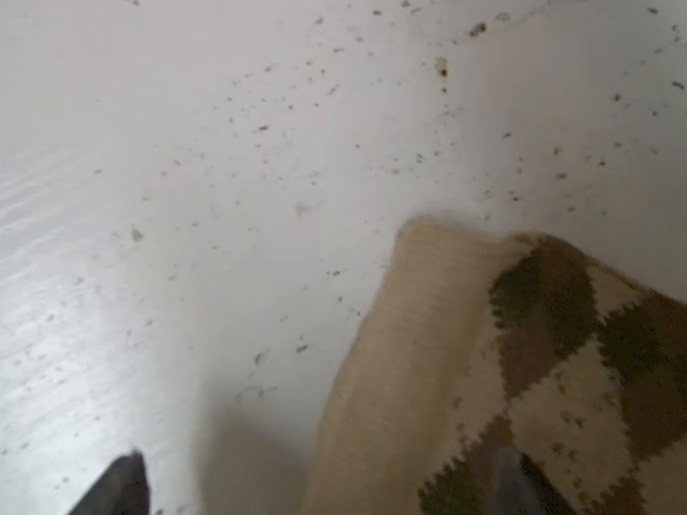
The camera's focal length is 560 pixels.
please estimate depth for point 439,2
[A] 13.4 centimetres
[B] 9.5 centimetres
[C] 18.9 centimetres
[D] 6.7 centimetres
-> A
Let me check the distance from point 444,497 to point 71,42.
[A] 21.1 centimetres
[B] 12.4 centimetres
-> B
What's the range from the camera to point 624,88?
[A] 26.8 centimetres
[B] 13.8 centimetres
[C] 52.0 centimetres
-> B
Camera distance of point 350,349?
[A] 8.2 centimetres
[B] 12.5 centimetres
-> B
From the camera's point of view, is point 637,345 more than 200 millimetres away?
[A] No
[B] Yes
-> A
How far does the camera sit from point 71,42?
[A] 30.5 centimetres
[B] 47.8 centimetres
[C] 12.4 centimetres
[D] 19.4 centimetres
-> C
